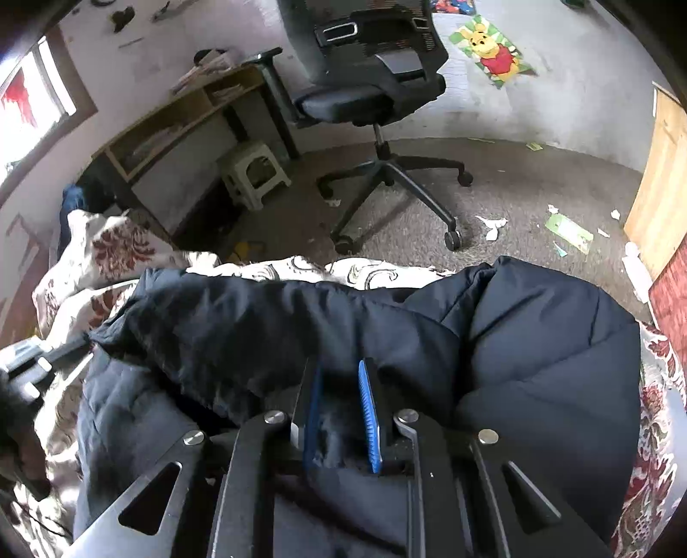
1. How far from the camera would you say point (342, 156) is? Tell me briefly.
Measured from the camera, point (342, 156) is 133.9 centimetres away.
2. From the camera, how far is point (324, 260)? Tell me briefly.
The estimated depth of point (324, 260) from the camera is 92.4 centimetres.
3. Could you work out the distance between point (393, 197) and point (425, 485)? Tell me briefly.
Between point (393, 197) and point (425, 485), the distance is 109.2 centimetres.
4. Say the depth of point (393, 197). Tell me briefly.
Point (393, 197) sits 101.6 centimetres from the camera.
